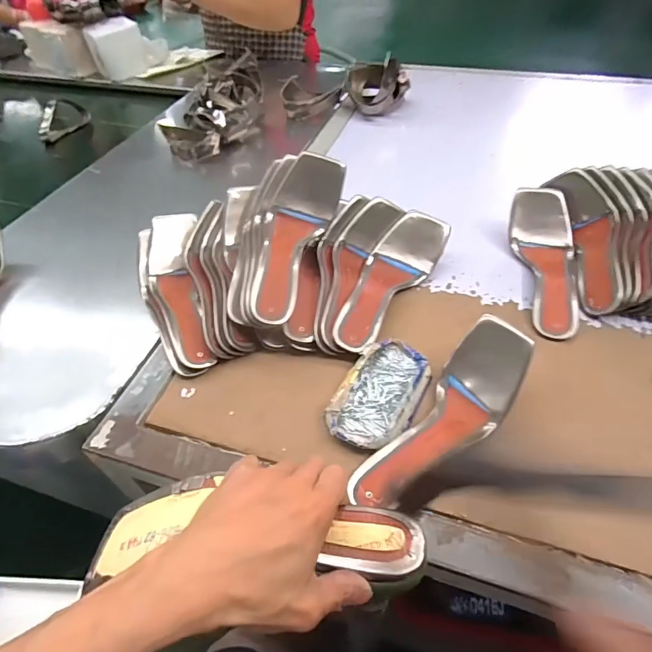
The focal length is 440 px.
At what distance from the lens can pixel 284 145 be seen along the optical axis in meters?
0.991

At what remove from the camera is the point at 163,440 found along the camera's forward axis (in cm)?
44.7

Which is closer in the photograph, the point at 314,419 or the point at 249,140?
the point at 314,419

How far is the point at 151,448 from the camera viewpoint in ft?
1.453

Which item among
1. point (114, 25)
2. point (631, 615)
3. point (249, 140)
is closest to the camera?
point (631, 615)

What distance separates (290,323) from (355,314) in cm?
7.7

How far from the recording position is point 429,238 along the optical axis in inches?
23.45

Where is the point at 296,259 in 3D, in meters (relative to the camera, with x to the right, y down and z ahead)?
(-0.035, -0.079, 0.521)

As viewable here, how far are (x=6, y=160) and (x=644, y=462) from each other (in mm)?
1491

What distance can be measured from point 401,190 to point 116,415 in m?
0.882

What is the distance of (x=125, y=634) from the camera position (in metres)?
0.208

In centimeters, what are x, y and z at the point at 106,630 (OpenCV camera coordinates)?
(-10.3, 14.3, 20.7)

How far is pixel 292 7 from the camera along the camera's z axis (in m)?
1.118

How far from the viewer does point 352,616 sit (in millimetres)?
801

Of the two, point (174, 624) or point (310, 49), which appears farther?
point (310, 49)

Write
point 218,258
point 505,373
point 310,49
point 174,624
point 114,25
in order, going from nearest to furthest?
1. point 174,624
2. point 505,373
3. point 218,258
4. point 114,25
5. point 310,49

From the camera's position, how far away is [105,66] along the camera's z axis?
44.80 inches

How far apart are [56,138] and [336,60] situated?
41.07 inches

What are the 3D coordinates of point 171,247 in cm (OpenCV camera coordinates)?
(-20.7, -10.6, 58.9)

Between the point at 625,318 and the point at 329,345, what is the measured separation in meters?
0.365

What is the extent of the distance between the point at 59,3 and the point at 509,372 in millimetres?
1331

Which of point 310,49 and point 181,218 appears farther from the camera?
point 310,49

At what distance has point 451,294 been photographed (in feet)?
1.894
